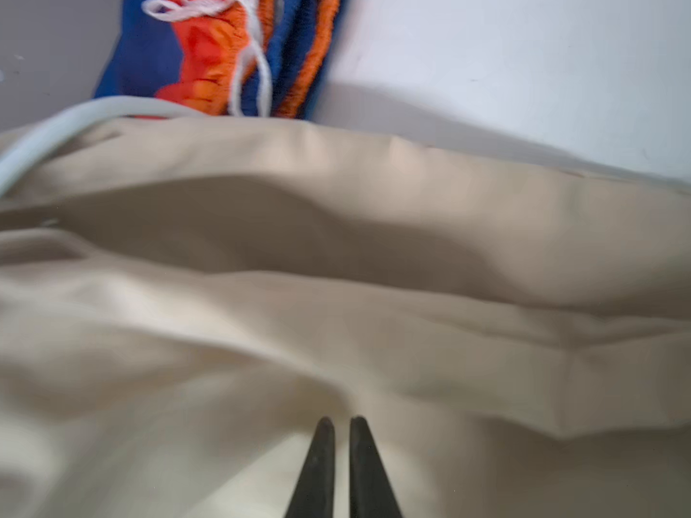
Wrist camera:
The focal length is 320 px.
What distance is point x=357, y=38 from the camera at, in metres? That's 0.209 metres.
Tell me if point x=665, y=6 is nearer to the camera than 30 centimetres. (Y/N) Y
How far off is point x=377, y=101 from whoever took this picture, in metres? The camera is 0.188 metres from point x=377, y=101.
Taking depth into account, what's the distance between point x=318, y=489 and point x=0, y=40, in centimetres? Best guess: 48.7 centimetres.
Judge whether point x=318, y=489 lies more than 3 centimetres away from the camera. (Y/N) Y
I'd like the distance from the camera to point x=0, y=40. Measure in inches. Around 12.3 inches.
